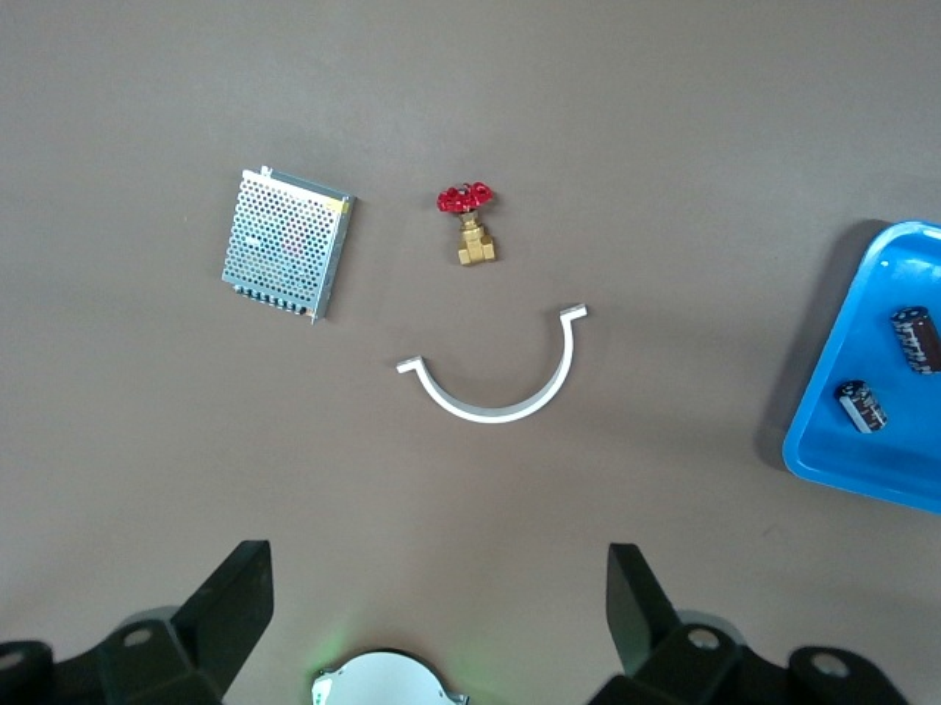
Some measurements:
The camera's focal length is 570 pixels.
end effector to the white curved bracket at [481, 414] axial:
43 cm
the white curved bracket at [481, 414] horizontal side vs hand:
Right
